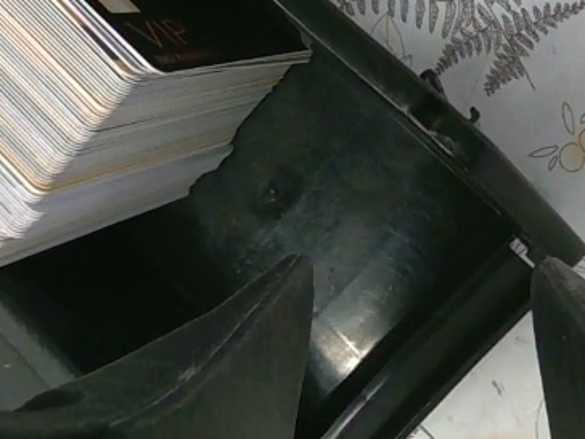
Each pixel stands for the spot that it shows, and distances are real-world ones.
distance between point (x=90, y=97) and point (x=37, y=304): 5.8 centimeters.
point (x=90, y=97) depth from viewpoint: 18.1 centimeters.
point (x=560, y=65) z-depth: 22.4 centimeters.
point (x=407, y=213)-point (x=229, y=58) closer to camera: Point (x=229, y=58).
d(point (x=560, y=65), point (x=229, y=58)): 11.1 centimeters.
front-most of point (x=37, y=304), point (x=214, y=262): Point (x=37, y=304).
